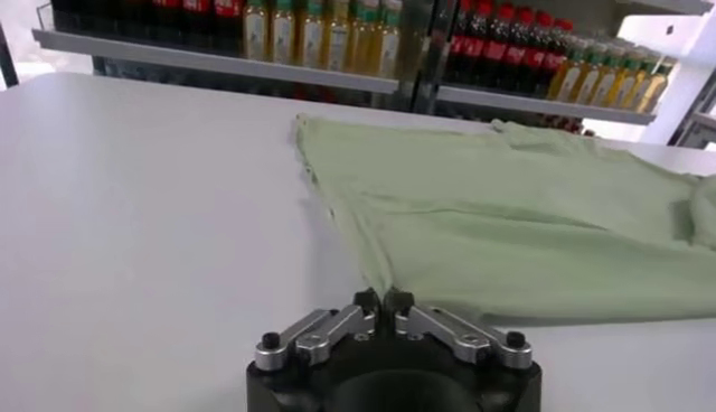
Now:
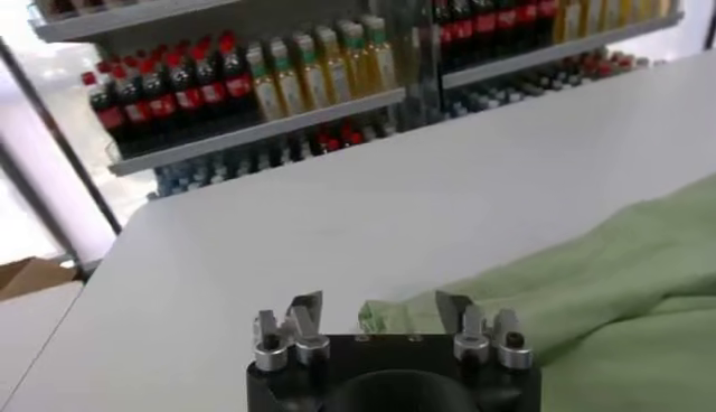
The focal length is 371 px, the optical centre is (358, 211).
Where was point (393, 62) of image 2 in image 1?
[396, 50]
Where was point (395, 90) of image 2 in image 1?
[389, 80]
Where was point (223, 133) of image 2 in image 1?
[191, 50]
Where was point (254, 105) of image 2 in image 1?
[237, 34]
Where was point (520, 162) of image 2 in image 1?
[515, 179]
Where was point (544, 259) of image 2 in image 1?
[536, 281]
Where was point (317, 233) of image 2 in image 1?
[274, 172]
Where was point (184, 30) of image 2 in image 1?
out of view
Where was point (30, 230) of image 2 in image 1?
out of view
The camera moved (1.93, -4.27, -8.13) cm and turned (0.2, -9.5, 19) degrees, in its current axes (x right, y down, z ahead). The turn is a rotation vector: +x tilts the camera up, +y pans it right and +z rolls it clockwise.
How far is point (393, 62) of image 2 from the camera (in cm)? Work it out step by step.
Match in image 1: (396, 50)
Lens distortion: small
With the camera's turn undone = (396, 50) rotated by (-0.2, 9.5, -19) degrees = (402, 35)
Shift in y = 35 − 62 = -27 px
Pixels from centre = 35 − 211 = -176 px
Depth = (focal length × move down − pixels from centre × move ahead) ÷ shift = (371 × (-4.27) − (-176) × (-8.13)) ÷ (-27) = (-1584.17 − 1430.88) ÷ (-27) = -3015.05 ÷ (-27) = 111.7 cm
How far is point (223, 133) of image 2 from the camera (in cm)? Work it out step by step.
Match in image 1: (191, 50)
Lens distortion: small
With the camera's turn undone = (191, 50) rotated by (-0.2, 9.5, -19) degrees = (220, 111)
Shift in y = 111 − 133 = -22 px
Pixels from centre = 111 − 211 = -100 px
Depth = (focal length × move down − pixels from centre × move ahead) ÷ shift = (371 × (-4.27) − (-100) × (-8.13)) ÷ (-22) = (-1584.17 − 813) ÷ (-22) = -2397.17 ÷ (-22) = 109.0 cm
